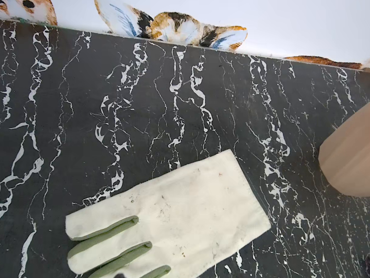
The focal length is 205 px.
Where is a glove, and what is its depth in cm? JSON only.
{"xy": [174, 218], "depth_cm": 27.5}
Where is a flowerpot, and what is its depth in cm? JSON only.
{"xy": [365, 161], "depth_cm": 27.7}
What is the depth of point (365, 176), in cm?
28.8
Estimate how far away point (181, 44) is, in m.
0.433
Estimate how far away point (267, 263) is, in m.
0.288
